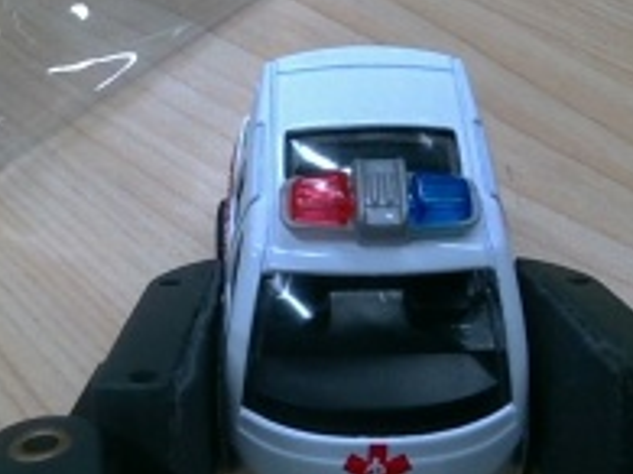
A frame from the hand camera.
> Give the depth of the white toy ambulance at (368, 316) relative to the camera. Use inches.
3.2 inches.
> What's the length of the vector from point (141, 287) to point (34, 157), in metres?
0.039 metres.
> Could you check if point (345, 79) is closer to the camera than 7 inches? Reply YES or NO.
YES.
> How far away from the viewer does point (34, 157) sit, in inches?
5.5 inches.
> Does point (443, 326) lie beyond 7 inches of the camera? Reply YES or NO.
NO.
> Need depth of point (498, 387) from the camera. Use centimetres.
7.8 centimetres.
